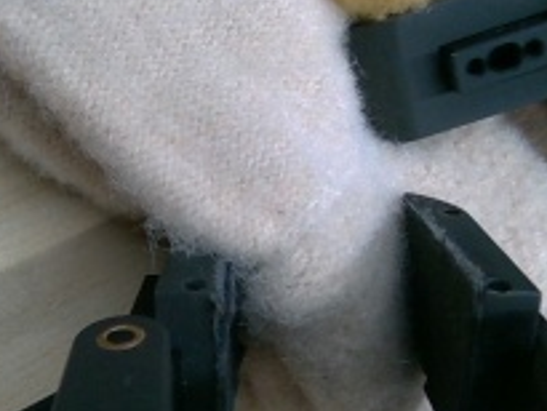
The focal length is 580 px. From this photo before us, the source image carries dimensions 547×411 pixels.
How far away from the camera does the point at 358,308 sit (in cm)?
10.7

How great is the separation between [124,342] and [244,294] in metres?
0.038

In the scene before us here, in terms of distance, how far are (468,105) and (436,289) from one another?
41 mm

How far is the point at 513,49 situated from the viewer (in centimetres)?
10.5

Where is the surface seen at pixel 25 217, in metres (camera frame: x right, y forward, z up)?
(-0.042, 0.098, -0.002)

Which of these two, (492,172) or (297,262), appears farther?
(492,172)

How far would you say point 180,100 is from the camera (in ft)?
0.321

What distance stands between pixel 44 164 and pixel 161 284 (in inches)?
1.63

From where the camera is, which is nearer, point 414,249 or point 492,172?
point 414,249

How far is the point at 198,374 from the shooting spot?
7.2cm

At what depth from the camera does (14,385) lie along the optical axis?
0.090m

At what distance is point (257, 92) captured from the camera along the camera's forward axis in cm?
10.2

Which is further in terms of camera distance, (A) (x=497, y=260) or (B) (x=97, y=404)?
(A) (x=497, y=260)

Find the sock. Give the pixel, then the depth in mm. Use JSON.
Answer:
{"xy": [145, 60], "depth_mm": 97}

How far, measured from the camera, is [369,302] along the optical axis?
0.099 metres

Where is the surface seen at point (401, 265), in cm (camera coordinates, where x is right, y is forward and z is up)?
(2.1, 9.7, -1.0)

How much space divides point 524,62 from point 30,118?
88 mm

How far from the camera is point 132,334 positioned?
6.8 cm
